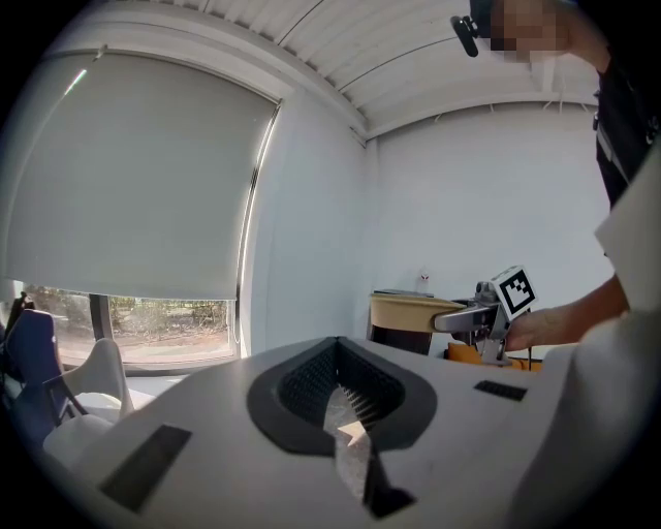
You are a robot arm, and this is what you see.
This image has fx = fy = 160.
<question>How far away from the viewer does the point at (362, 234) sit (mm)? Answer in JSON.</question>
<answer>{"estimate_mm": 1528}</answer>
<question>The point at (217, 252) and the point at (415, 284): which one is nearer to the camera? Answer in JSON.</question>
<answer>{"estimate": "point at (217, 252)"}</answer>
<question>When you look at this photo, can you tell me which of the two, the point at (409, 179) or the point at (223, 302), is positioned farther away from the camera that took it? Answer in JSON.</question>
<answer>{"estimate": "point at (409, 179)"}</answer>
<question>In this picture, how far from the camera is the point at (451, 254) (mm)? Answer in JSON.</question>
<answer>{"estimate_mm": 1032}</answer>
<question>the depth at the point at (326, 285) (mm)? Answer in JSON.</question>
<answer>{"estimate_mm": 1190}</answer>
